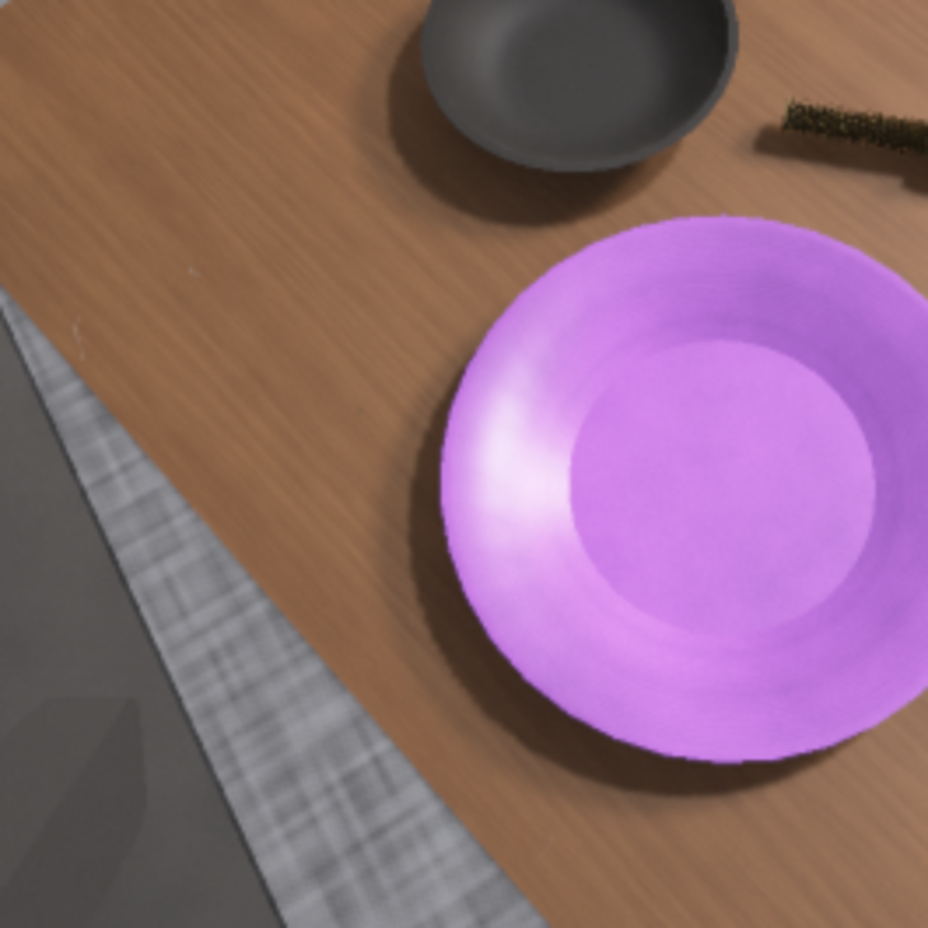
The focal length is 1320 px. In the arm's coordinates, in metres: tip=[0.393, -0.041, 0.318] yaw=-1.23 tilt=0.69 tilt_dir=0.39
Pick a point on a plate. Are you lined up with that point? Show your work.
Plate: pixel (726, 488)
Where the gripper would land, going straight down: (641, 867)
Error right in the picture: about 0.024 m
Error up in the picture: about 0.097 m
Picture right, in the arm's axes = (cos(yaw), sin(yaw)) = (cos(-1.23), sin(-1.23)) = (0.334, -0.942)
Picture up, in the arm's axes = (-sin(yaw), cos(yaw)) = (0.942, 0.334)
Move = error right * picture right + error up * picture up = 0.024 * (0.334, -0.942) + 0.097 * (0.942, 0.334) = (0.099, 0.010) m
Target = tip + move = (0.393, -0.041) + (0.099, 0.010) = (0.492, -0.031) m
Distance to move = sqrt(0.099^2 + 0.010^2) = 0.100 m
Lined up (within 0.02 m)? 0.100 >= 0.02, so no
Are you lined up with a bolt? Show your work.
Bolt: pixel (894, 134)
Where the gripper would land, going straight down: (641, 867)
Error right in the picture: about 0.078 m
Error up in the picture: about 0.206 m
Picture right, in the arm's axes = (cos(yaw), sin(yaw)) = (cos(-1.23), sin(-1.23)) = (0.334, -0.942)
Picture up, in the arm's axes = (-sin(yaw), cos(yaw)) = (0.942, 0.334)
Move = error right * picture right + error up * picture up = 0.078 * (0.334, -0.942) + 0.206 * (0.942, 0.334) = (0.220, -0.005) m
Target = tip + move = (0.393, -0.041) + (0.220, -0.005) = (0.613, -0.046) m
Distance to move = sqrt(0.220^2 + (-0.005)^2) = 0.220 m
Lined up (within 0.02 m)? 0.220 >= 0.02, so no
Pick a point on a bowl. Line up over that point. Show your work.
Bowl: pixel (579, 40)
Where the gripper would land, going straight down: (641, 867)
Error right in the picture: about -0.019 m
Error up in the picture: about 0.250 m
Picture right, in the arm's axes = (cos(yaw), sin(yaw)) = (cos(-1.23), sin(-1.23)) = (0.334, -0.942)
Picture up, in the arm's axes = (-sin(yaw), cos(yaw)) = (0.942, 0.334)
Move = error right * picture right + error up * picture up = -0.019 * (0.334, -0.942) + 0.250 * (0.942, 0.334) = (0.229, 0.101) m
Target = tip + move = (0.393, -0.041) + (0.229, 0.101) = (0.622, 0.060) m
Distance to move = sqrt(0.229^2 + 0.101^2) = 0.250 m
Already lined up (within 0.02 m)? 0.250 >= 0.02, so no
